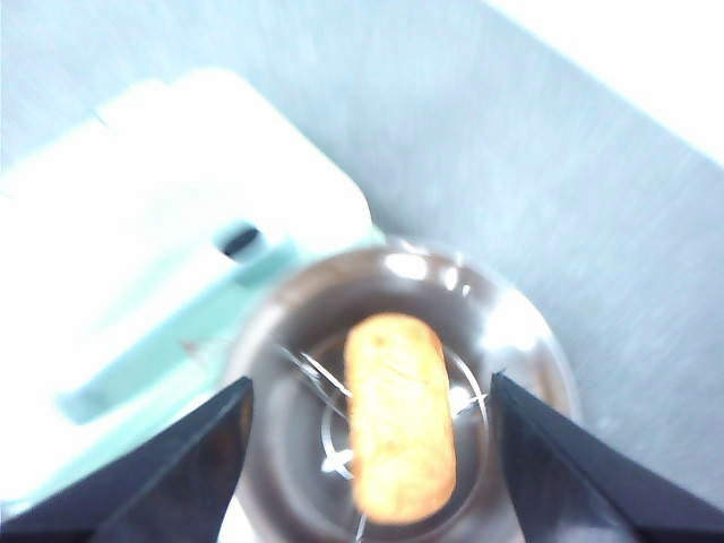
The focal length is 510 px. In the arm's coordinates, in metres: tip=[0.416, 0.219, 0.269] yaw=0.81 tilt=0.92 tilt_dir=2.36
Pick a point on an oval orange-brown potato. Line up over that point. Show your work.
Oval orange-brown potato: pixel (396, 417)
Going straight down, the gripper lands at: (364, 474)
Error right in the image ≈ 0.014 m
Error up in the image ≈ 0.022 m
Image right, in the arm's axes = (cos(yaw), sin(yaw)) = (cos(0.81), sin(0.81)) = (0.689, 0.724)
Image up, in the arm's axes = (-sin(yaw), cos(yaw)) = (-0.724, 0.689)
Move = error right * image right + error up * image up = 0.014 * (0.689, 0.724) + 0.022 * (-0.724, 0.689) = (-0.006, 0.025) m
New position = tip + move = (0.416, 0.219) + (-0.006, 0.025) = (0.410, 0.244) m
Distance to move = sqrt((-0.006)^2 + 0.025^2) = 0.026 m
Lined up before the move (within 0.02 m)? 0.026 >= 0.02, so no
